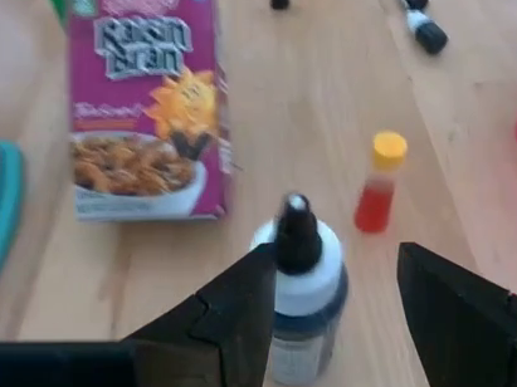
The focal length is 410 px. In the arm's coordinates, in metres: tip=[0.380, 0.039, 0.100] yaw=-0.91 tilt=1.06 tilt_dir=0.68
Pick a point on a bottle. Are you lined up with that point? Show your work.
Bottle: pixel (297, 280)
Where the gripper would land, going straight down: (334, 274)
Gap right in the picture ≈ -0.011 m
Gap up in the picture ≈ -0.003 m
Picture right, in the arm's axes = (cos(yaw), sin(yaw)) = (cos(-0.91), sin(-0.91)) = (0.614, -0.790)
Picture up, in the arm's axes = (-sin(yaw), cos(yaw)) = (0.790, 0.614)
Move = gap right × picture right + gap up × picture up = -0.011 × (0.614, -0.790) + (-0.003) × (0.790, 0.614) = (-0.009, 0.007) m
New position = tip + move = (0.380, 0.039) + (-0.009, 0.007) = (0.371, 0.046) m
Length of the move = √((-0.009)² + 0.007²) = 0.011 m
Lined up (within 0.02 m)? 0.011 < 0.02, so yes
